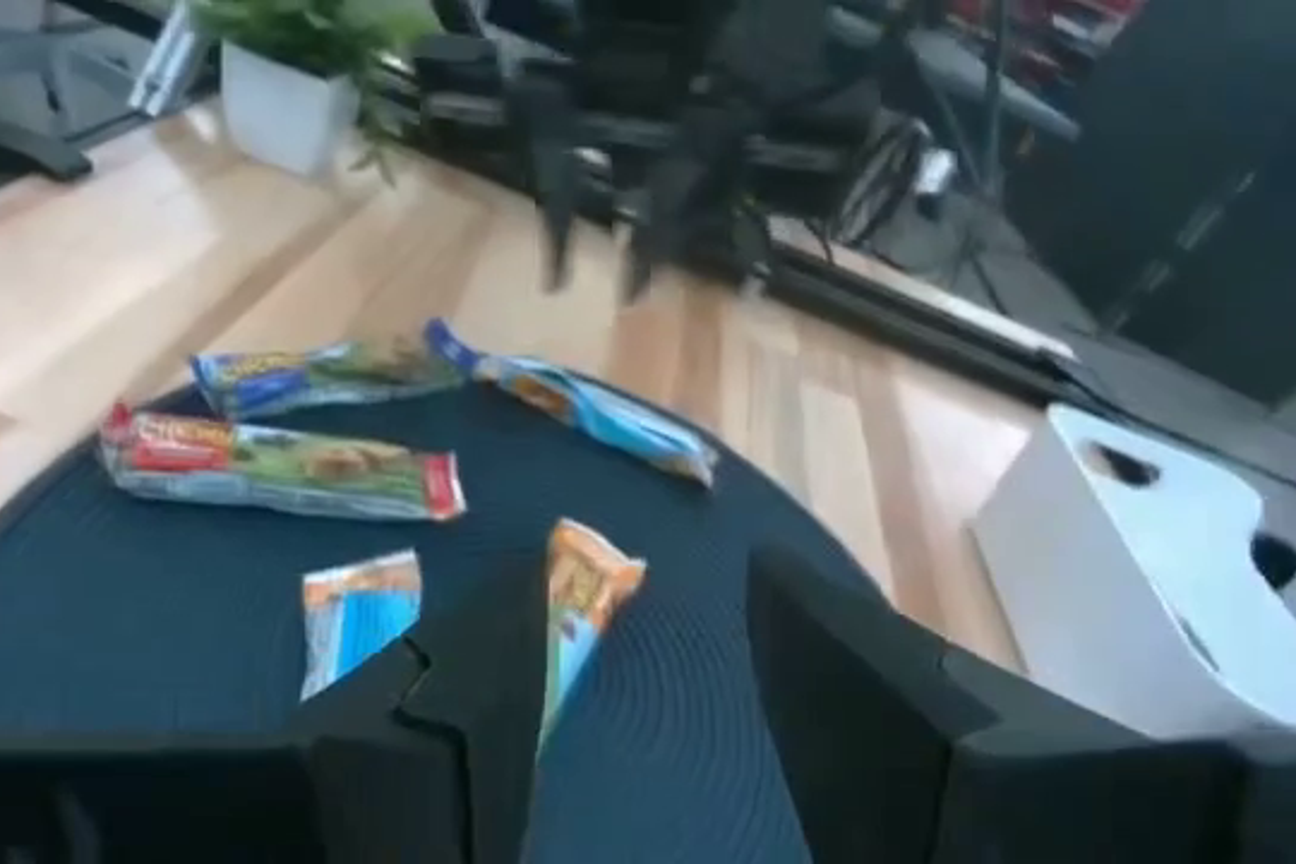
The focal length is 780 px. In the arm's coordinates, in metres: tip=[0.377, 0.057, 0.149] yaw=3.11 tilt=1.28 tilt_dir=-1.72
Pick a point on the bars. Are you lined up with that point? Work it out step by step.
Bars: at (579, 598)
Where the gripper would land if lowered vertically: below the picture
Offset right in the picture ≈ 0.044 m
Offset up in the picture ≈ 0.116 m
Picture right, in the arm's axes = (cos(yaw), sin(yaw)) = (cos(3.11), sin(3.11)) = (-1.000, 0.032)
Picture up, in the arm's axes = (-sin(yaw), cos(yaw)) = (-0.032, -1.000)
Move = offset right · picture right + offset up · picture up = 0.044 · (-1.000, 0.032) + 0.116 · (-0.032, -1.000) = (-0.048, -0.115) m
Target = tip + move = (0.377, 0.057) + (-0.048, -0.115) = (0.329, -0.058) m
Distance to move = √((-0.048)² + (-0.115)²) = 0.125 m
Lined up (within 0.02 m)? 0.125 ≥ 0.02, so no
